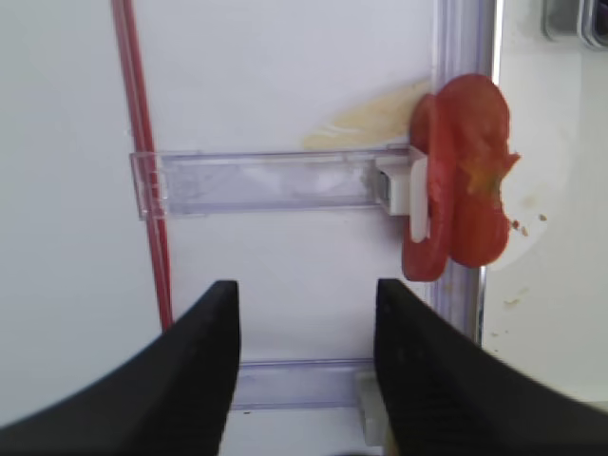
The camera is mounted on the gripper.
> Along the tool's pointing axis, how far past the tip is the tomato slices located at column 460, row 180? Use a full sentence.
Ignoring sideways offset, the tomato slices located at column 460, row 180 is ahead of the fingertips along the gripper's axis by 10.6 centimetres.
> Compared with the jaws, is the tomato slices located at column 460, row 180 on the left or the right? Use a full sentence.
In the photo, the tomato slices located at column 460, row 180 is found to the right of the gripper.
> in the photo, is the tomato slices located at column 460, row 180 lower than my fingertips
No.
